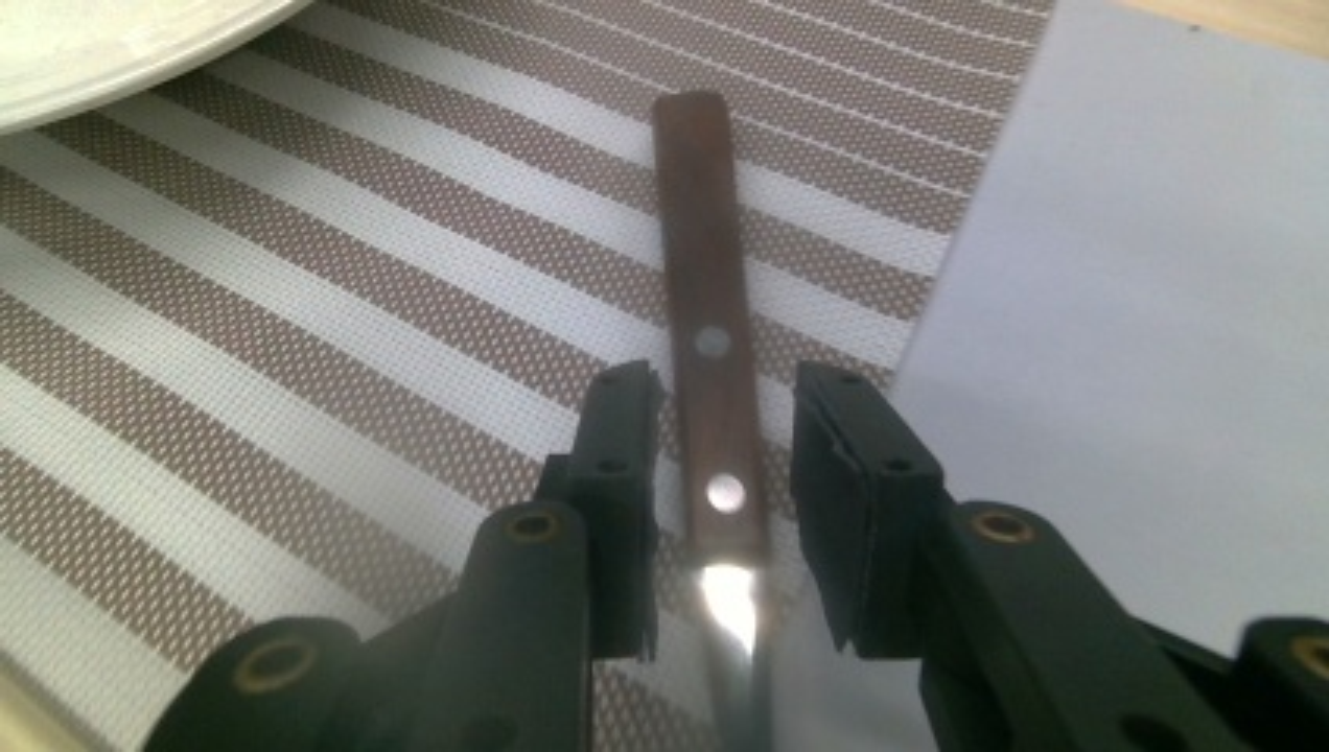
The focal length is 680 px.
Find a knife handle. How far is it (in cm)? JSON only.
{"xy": [694, 145], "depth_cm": 14.1}
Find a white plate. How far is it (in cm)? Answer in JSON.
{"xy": [139, 51], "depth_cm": 12.2}
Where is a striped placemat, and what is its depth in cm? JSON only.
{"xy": [330, 242], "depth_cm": 14.4}
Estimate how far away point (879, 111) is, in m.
0.15
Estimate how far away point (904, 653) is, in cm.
7.1
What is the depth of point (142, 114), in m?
0.16
